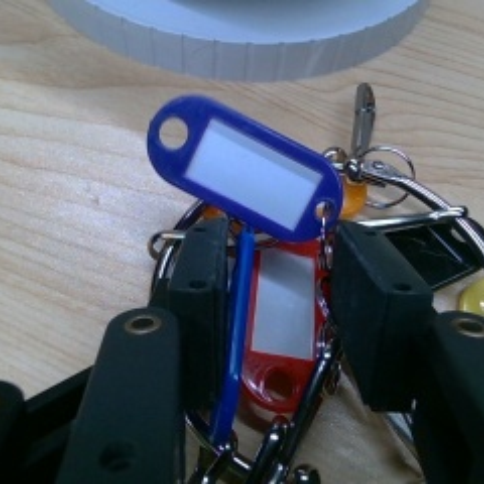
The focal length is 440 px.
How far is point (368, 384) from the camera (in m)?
0.073
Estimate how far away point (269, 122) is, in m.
0.140
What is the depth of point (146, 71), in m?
0.145
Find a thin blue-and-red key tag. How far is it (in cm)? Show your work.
Location: (238, 166)
Endpoints: (224, 207), (266, 127)
Apparent size = sqrt((266 - 224)^2 + (207 - 127)^2) = 90 px
Real size: about 1.8 cm
Distance from the camera = focal length * real size / apparent size = 440 * 1.8 / 90 = 8.8 cm
